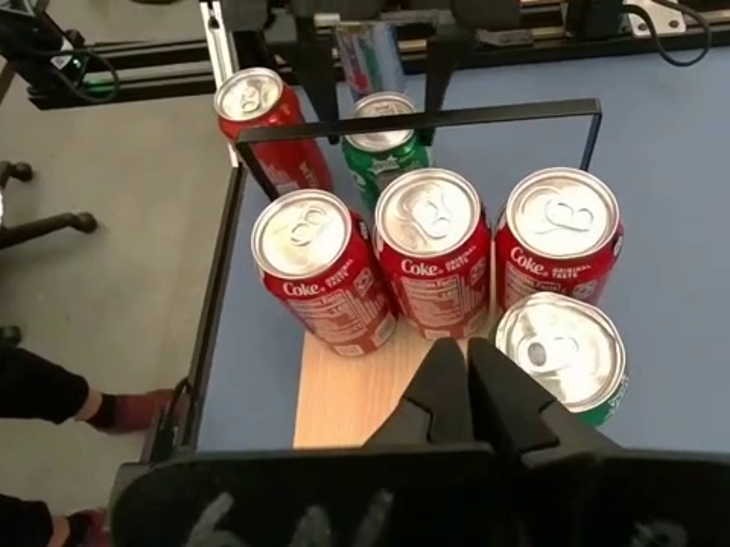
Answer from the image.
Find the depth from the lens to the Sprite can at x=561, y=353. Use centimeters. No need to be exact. 20
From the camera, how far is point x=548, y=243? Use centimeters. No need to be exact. 23
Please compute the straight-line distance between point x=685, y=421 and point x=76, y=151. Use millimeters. 1969
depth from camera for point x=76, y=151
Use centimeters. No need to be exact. 180
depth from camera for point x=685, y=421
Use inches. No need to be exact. 13
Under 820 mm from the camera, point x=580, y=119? Yep.
